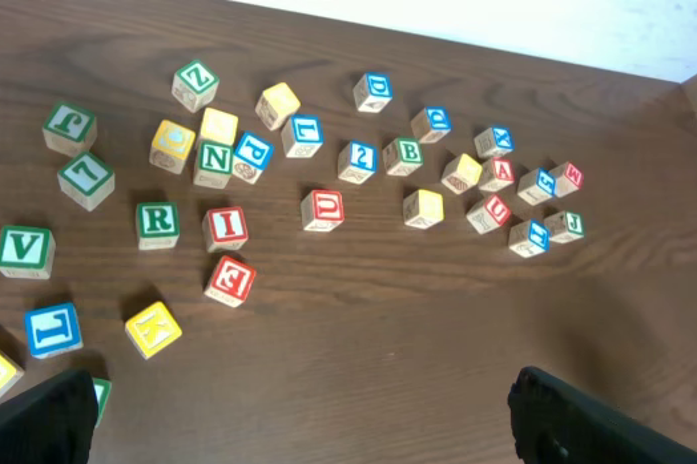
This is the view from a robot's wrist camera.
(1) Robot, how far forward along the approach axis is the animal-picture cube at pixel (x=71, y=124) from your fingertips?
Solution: Something like 10.8 in.
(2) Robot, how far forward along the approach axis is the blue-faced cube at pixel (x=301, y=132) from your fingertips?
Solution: Something like 13.9 in.
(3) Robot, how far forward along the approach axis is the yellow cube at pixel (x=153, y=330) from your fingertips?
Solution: Something like 7.2 in.
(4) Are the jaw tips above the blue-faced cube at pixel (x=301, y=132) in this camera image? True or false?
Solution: False.
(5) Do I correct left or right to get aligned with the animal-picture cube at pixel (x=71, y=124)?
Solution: That's left.
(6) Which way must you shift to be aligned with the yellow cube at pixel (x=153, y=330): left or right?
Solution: I'm going with left.
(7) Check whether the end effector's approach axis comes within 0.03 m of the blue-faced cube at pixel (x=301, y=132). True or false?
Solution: True
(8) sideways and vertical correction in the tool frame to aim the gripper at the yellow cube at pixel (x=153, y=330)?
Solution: Move the gripper 4.2 in left and 5.0 in down.
